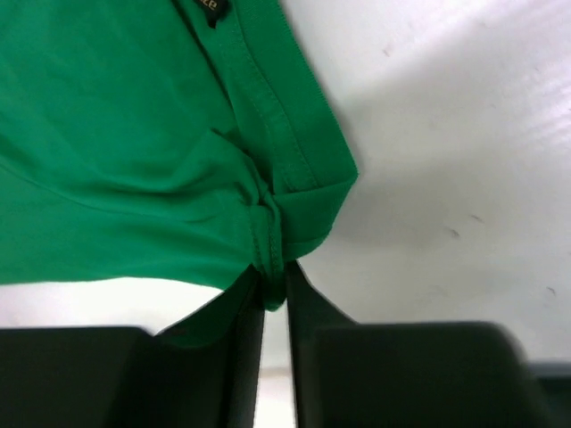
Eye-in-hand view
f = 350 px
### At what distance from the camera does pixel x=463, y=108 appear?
Looks like 114 mm.

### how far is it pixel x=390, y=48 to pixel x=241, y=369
Best guess: 106 mm.

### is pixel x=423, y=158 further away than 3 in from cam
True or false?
True.

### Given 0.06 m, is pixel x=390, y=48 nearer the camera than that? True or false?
False.

